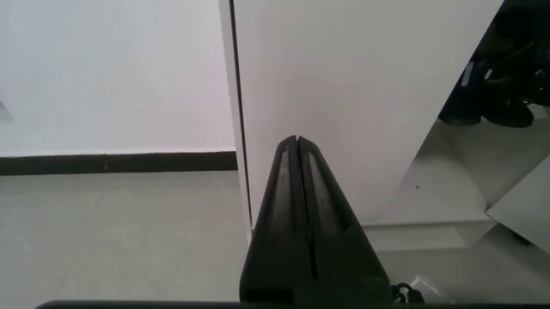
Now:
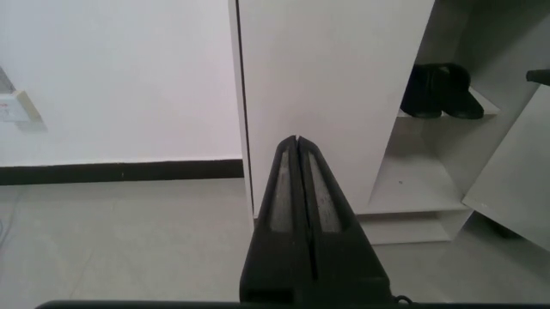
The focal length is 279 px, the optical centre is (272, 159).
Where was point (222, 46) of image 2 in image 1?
[213, 22]
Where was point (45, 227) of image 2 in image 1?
[19, 226]
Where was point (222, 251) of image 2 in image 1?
[215, 257]
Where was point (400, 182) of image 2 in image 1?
[418, 187]
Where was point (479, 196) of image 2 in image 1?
[507, 209]
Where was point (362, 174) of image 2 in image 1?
[378, 189]
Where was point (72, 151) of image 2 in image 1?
[45, 141]
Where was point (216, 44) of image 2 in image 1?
[206, 19]
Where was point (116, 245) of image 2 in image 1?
[98, 249]
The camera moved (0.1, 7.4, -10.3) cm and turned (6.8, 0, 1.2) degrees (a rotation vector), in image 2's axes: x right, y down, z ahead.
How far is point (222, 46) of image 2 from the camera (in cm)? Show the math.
In image 1: (213, 22)
Lens distortion: small
Without the rotation = (213, 22) rotated by (-6.8, 0, -1.2) degrees = (213, 62)
Disparity in y = 62 - 46 = 16 px
Pixels from centre = 62 - 159 = -97 px
Depth = (focal length × move down - pixels from centre × move ahead) / disparity = (279 × 7.4 - (-97) × (-10.3)) / 16 = (2064.6 - 999.1) / 16 = 1065.5 / 16 = 66.6 cm
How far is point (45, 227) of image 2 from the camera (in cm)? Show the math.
In image 1: (19, 226)
Lens distortion: small
Without the rotation = (19, 226) rotated by (-6.8, 0, -1.2) degrees = (11, 268)
Disparity in y = 268 - 227 = 41 px
Pixels from centre = 268 - 159 = 109 px
Depth = (focal length × move down - pixels from centre × move ahead) / disparity = (279 × 7.4 - 109 × (-10.3)) / 41 = (2064.6 - (-1122.7)) / 41 = 3187.3 / 41 = 77.7 cm
